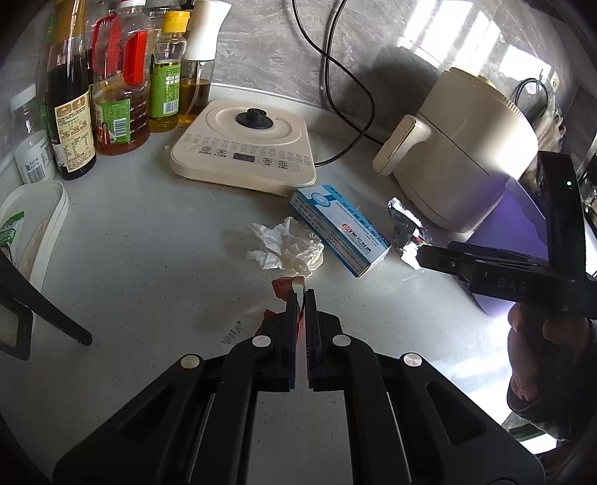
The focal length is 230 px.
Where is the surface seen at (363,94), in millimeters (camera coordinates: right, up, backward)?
(128, 283, -372)

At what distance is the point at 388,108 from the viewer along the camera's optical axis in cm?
39.5

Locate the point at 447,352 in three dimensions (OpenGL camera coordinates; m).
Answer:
(0.169, -0.128, -0.196)

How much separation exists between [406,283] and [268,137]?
0.832ft

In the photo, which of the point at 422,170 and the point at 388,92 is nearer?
the point at 422,170

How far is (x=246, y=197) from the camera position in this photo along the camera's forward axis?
24.2 centimetres

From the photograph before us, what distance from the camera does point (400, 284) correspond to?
23.6 cm

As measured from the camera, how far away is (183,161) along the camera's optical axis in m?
0.205

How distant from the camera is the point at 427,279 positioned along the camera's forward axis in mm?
258

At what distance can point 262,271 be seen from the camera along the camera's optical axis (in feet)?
0.632

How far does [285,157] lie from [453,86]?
29.9 cm

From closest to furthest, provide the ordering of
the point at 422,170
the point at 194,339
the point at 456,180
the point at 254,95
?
1. the point at 194,339
2. the point at 456,180
3. the point at 422,170
4. the point at 254,95

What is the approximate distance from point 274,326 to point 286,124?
327 mm

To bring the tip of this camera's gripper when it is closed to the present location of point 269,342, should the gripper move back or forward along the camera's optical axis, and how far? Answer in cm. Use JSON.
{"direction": "back", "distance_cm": 5.8}

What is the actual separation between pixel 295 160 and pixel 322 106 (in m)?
0.209

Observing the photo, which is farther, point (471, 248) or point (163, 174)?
point (163, 174)

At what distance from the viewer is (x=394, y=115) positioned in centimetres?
41.0

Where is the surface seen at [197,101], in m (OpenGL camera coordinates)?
(-0.158, 0.217, -0.288)

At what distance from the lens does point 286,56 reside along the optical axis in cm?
30.3

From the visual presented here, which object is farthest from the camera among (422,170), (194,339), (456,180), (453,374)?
(422,170)

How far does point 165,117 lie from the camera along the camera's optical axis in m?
0.258

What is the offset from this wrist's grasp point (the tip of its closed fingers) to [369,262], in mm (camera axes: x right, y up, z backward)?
(63, 15, -65)

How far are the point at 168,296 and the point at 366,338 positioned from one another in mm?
168

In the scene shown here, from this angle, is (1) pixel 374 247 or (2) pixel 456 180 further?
(2) pixel 456 180

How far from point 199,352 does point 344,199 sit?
21.5 centimetres

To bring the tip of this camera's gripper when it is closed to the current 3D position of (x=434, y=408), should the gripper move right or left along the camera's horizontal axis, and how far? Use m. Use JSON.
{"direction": "right", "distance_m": 0.035}

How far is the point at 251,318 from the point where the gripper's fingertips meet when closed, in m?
0.054
